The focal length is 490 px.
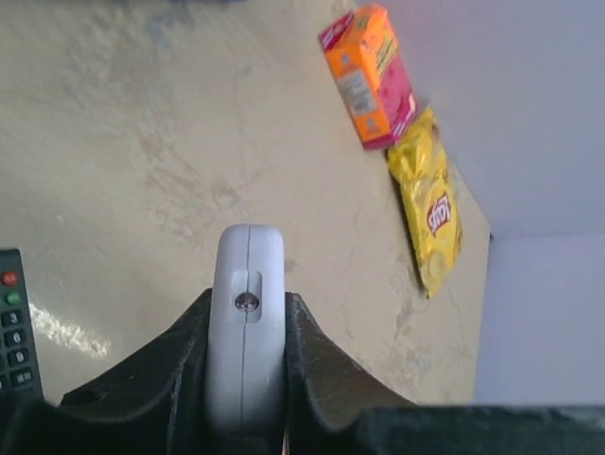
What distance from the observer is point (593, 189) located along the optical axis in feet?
2.730

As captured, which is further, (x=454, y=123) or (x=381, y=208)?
(x=454, y=123)

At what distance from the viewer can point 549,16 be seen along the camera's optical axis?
1.936ft

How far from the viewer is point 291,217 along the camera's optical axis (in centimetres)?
48.5

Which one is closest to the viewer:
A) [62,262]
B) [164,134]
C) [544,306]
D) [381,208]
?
[62,262]

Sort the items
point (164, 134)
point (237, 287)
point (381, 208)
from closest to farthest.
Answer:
point (237, 287) → point (164, 134) → point (381, 208)

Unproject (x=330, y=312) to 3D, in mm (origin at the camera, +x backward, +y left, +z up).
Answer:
(-524, -29, -91)

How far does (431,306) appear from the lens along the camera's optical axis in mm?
731

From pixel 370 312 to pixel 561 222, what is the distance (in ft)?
1.758

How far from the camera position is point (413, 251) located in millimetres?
697

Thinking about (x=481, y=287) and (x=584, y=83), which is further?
(x=481, y=287)

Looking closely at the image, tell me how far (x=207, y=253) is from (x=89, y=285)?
4.10 inches

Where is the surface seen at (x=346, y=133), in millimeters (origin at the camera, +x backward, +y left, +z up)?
(-580, -51, 111)

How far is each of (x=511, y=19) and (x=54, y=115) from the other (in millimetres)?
545

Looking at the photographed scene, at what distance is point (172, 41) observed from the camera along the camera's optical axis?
0.382m

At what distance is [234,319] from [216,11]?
387mm

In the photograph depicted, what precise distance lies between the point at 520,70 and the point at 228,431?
27.31 inches

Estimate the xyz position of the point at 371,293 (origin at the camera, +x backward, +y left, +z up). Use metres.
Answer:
(-0.595, -0.082, -0.080)

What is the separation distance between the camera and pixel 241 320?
0.343ft

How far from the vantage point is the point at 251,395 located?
0.317ft

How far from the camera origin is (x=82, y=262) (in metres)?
0.309

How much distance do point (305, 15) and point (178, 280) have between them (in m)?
0.334

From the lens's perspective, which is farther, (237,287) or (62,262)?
(62,262)
